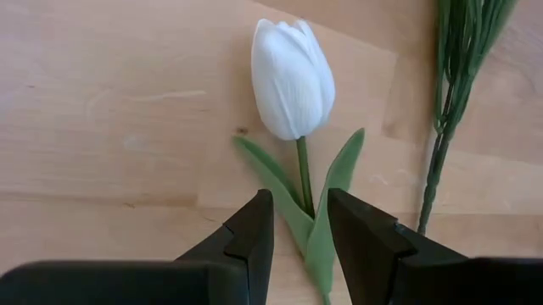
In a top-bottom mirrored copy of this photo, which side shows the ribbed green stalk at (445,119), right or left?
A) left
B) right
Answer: B) right
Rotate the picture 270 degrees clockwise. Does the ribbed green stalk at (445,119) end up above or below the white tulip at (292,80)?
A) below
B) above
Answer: B) above
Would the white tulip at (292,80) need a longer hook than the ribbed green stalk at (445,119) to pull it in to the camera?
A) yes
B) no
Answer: B) no
